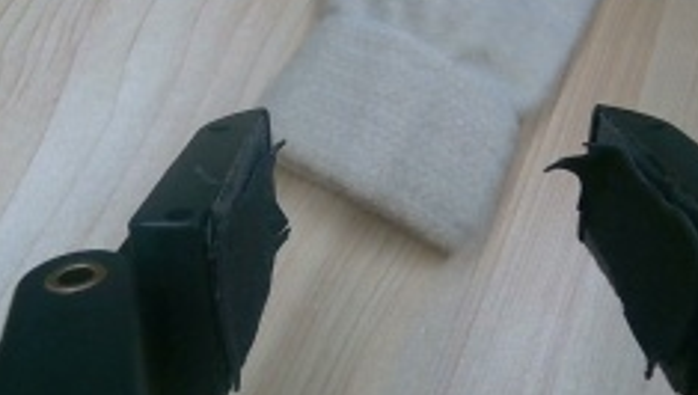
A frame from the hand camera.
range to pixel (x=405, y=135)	18.9 cm
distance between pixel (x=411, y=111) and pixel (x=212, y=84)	6.5 cm
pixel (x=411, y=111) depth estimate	19.2 cm
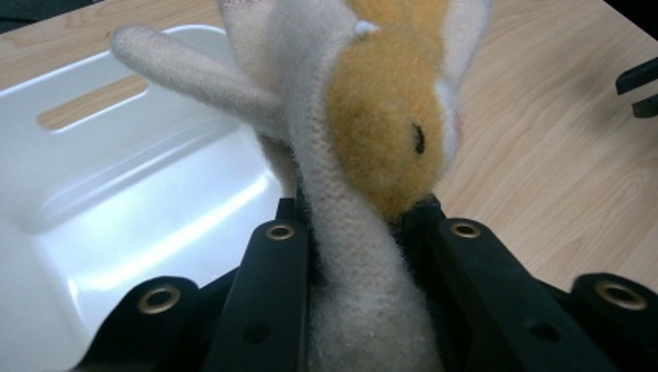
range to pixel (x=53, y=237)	24.8 cm
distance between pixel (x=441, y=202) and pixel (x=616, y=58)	34.6 cm
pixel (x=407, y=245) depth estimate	8.7 cm
